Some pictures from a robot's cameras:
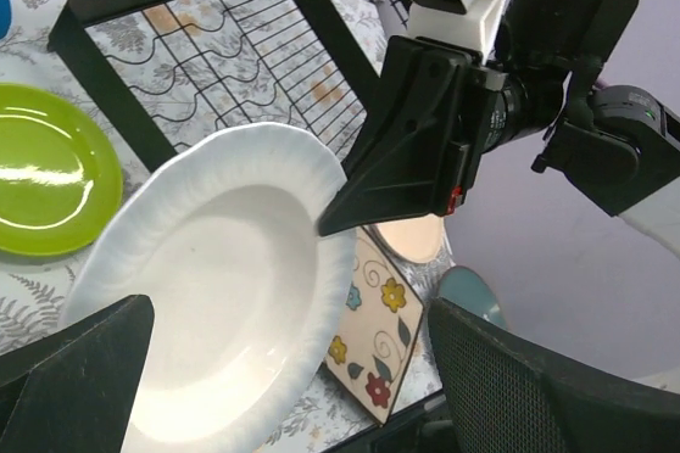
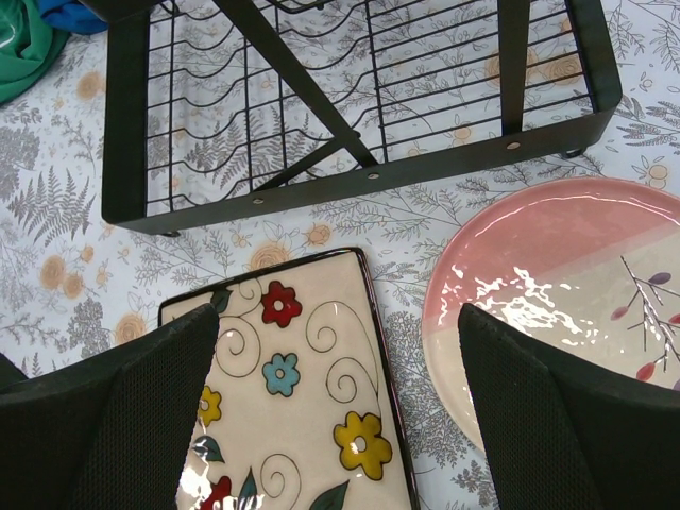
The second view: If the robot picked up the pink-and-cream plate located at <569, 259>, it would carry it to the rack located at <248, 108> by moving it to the left in the frame.
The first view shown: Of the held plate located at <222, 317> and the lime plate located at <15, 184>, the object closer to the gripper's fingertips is the held plate.
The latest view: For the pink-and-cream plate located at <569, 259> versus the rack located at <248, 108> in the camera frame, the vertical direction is down.
